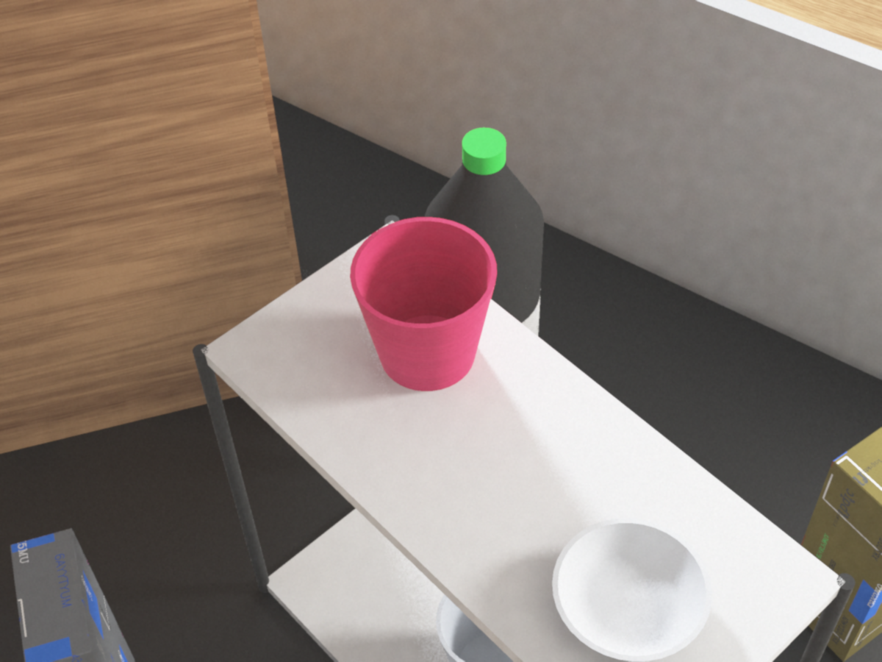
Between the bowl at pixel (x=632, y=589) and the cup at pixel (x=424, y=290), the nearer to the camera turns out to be the bowl.
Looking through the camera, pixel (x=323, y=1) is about 127 cm away.
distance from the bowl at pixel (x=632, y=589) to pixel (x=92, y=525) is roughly 55 cm
